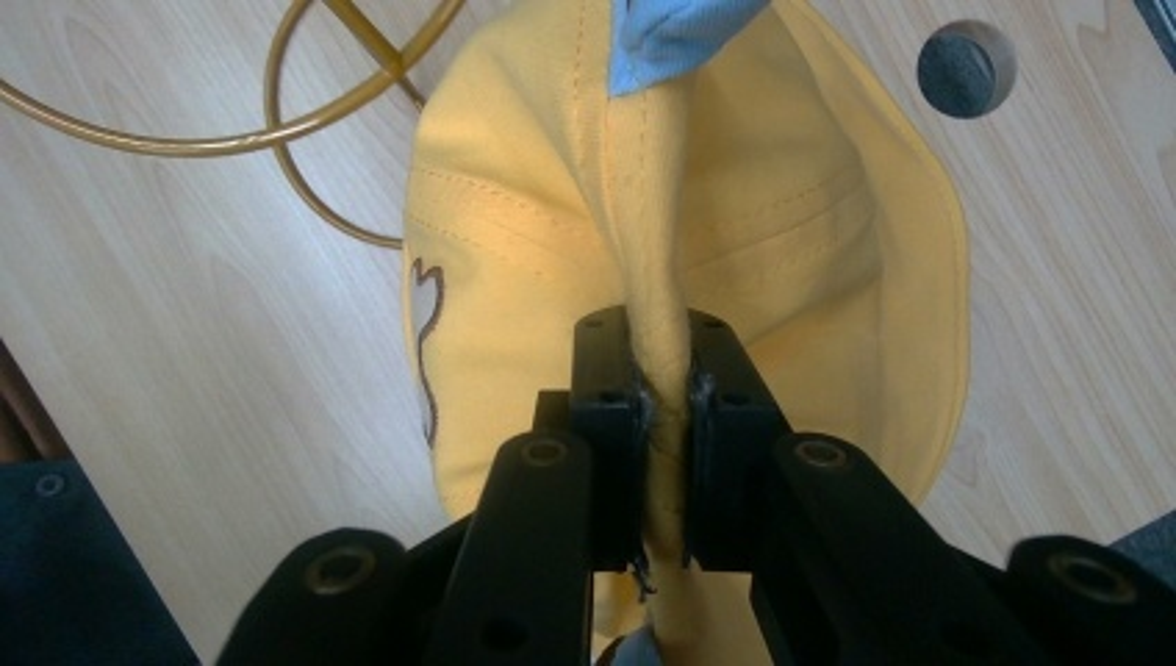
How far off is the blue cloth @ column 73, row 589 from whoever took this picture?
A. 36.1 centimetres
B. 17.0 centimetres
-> A
